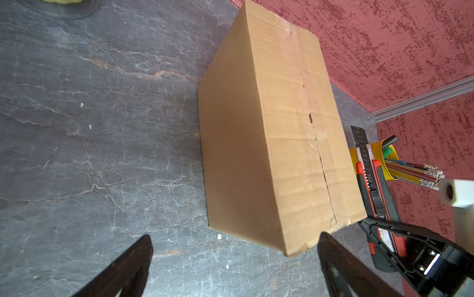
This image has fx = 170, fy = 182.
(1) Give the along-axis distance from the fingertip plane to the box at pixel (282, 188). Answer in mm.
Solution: 48 mm.
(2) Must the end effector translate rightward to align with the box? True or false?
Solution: True.
